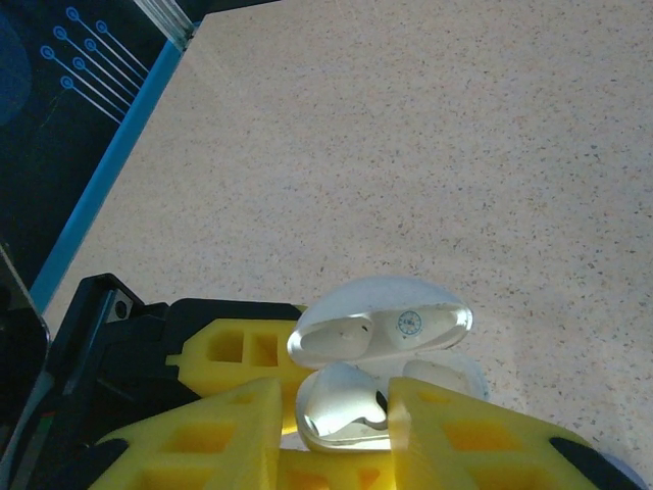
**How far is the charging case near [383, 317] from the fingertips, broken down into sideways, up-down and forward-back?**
right 0.5 inches, then up 0.5 inches, then forward 0.5 inches

